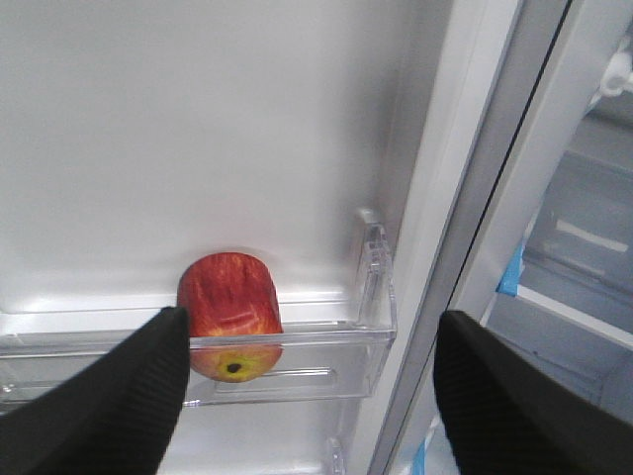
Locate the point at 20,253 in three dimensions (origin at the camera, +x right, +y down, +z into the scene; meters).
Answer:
(-0.196, 0.021, 0.325)

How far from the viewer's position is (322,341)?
0.29 metres

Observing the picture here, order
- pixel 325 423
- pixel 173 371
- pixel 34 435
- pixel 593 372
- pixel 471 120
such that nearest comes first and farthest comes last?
pixel 34 435
pixel 173 371
pixel 471 120
pixel 325 423
pixel 593 372

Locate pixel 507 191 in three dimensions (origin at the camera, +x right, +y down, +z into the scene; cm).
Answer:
(10.4, -1.7, 26.6)

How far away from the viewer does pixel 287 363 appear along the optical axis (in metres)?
0.33

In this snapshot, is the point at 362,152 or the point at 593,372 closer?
the point at 362,152

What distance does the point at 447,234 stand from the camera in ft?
1.00

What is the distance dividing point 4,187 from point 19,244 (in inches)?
1.84

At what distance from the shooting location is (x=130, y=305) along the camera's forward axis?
1.173 feet

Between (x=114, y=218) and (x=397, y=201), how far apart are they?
0.18 m

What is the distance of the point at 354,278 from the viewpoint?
0.37m

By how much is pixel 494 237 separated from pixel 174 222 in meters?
0.20

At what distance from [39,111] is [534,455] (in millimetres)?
282

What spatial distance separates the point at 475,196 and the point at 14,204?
274 millimetres

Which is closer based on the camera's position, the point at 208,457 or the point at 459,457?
the point at 459,457

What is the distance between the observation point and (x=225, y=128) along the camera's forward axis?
28.0 centimetres

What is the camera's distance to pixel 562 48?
207 mm

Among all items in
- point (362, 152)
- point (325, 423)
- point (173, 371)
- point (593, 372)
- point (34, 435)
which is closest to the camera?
point (34, 435)

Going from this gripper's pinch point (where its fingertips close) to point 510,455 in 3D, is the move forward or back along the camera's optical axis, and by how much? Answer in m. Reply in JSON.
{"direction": "back", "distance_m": 0.045}

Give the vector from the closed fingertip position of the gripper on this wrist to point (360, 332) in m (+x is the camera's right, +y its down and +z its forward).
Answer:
(0.026, 0.036, 0.172)

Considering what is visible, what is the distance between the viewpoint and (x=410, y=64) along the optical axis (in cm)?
25.9

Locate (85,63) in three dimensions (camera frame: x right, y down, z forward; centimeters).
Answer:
(-11.7, -8.1, 25.0)

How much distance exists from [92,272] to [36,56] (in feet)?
0.51

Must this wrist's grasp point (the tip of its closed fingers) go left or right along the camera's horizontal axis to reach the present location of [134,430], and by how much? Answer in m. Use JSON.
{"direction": "left", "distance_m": 0.029}

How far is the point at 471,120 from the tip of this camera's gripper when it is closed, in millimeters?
165

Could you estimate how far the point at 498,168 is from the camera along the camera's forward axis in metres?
0.26

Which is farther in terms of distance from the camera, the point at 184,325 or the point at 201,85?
the point at 201,85
